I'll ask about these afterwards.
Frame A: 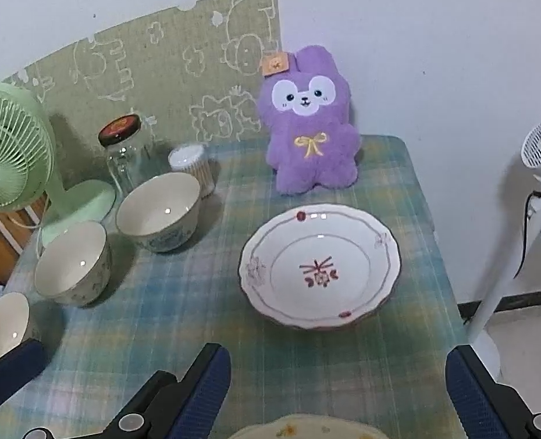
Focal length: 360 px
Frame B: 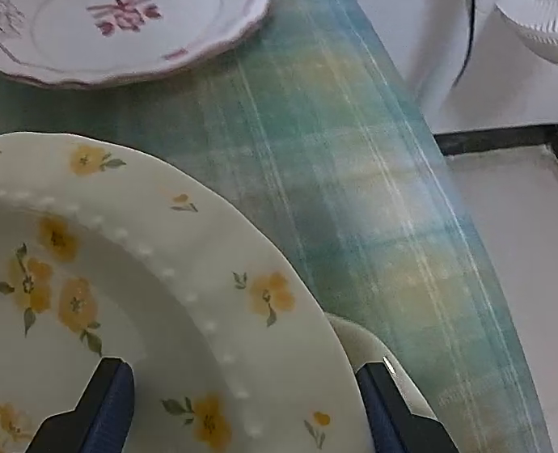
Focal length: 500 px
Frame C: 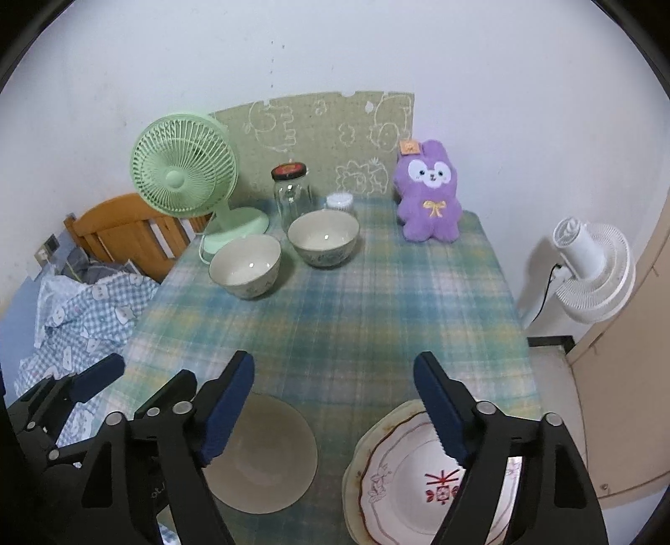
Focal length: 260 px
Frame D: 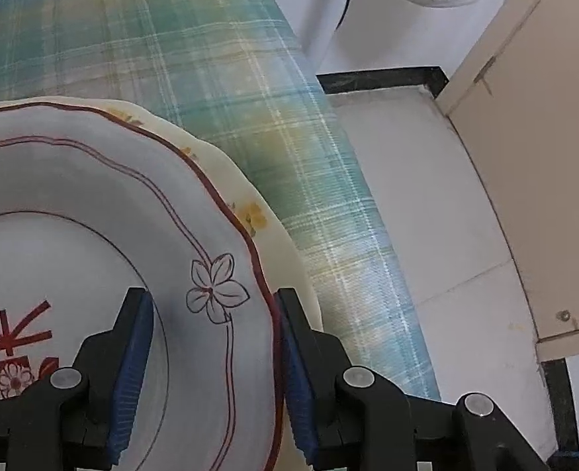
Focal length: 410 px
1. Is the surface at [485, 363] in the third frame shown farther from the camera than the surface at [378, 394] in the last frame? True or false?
True.
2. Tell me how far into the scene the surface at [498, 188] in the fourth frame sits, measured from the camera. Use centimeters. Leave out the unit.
112.6
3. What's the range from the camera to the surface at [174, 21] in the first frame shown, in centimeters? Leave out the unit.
49.8
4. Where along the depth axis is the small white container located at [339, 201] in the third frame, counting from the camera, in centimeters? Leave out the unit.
48.9
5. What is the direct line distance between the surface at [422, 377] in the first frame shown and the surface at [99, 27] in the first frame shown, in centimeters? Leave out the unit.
68.0
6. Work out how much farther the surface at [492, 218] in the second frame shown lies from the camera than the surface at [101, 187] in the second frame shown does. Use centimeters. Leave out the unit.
96.9
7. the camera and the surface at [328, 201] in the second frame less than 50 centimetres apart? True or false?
True.
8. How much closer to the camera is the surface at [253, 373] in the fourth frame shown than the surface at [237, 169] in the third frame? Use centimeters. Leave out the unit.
30.1
